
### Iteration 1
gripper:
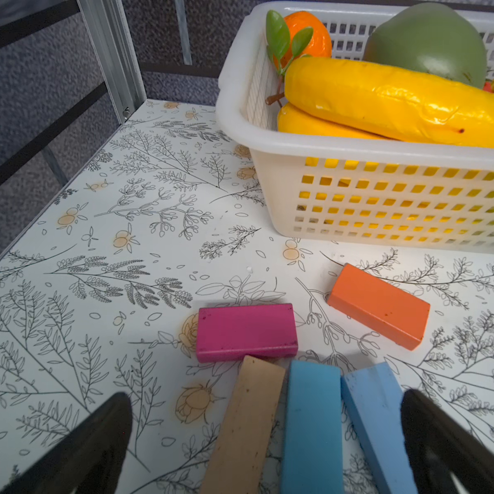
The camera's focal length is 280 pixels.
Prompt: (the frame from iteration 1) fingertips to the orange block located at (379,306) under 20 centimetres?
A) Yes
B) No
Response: A


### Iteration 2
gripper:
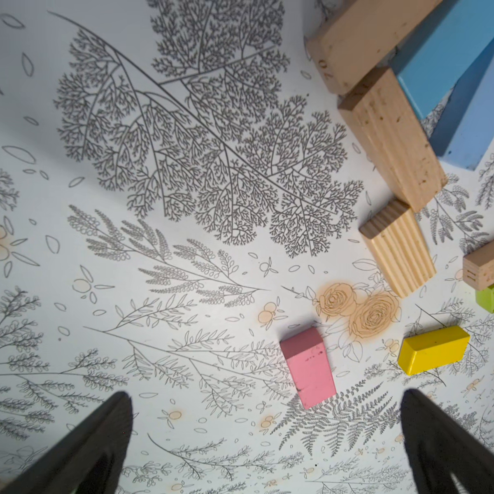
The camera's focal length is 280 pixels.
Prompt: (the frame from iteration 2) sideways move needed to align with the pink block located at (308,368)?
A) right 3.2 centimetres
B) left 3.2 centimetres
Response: A


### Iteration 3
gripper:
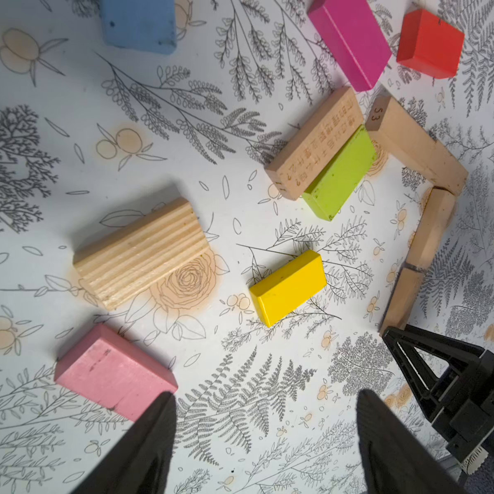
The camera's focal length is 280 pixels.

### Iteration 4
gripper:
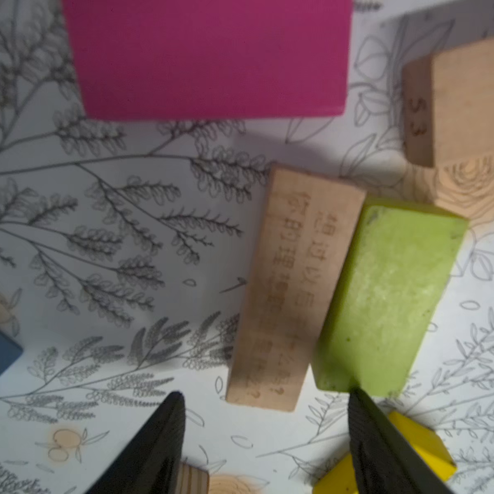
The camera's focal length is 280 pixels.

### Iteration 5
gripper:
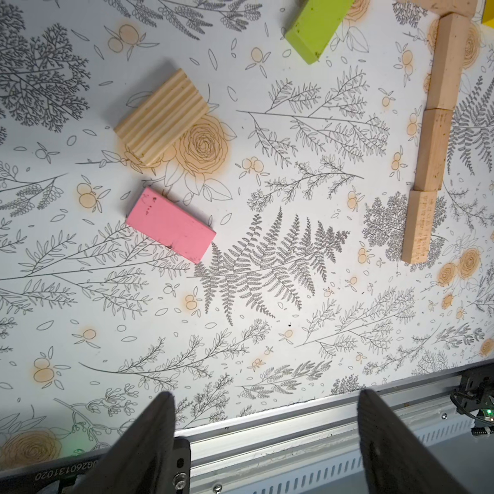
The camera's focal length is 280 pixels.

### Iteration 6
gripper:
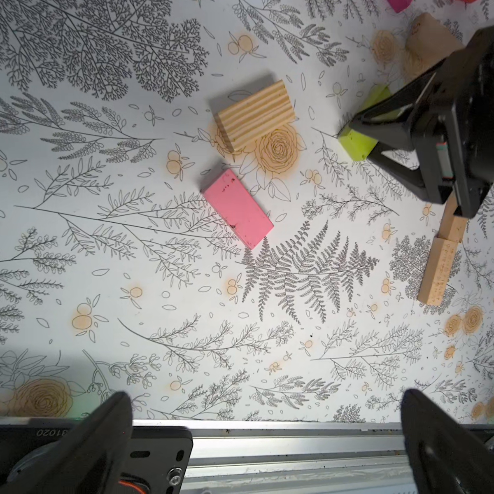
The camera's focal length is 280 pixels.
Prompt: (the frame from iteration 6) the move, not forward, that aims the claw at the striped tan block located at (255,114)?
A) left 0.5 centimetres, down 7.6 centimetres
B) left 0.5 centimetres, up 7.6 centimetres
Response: B

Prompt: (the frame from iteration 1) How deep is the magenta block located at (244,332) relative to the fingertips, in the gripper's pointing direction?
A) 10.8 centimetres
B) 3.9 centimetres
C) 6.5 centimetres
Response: C

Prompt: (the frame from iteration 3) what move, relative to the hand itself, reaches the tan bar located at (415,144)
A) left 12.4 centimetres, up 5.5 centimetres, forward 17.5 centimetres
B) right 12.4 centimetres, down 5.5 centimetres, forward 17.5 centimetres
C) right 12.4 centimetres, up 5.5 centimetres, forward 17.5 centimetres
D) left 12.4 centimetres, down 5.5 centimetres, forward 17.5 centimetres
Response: C

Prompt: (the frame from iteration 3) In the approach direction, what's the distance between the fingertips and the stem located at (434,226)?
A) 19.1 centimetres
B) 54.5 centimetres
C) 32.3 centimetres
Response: A

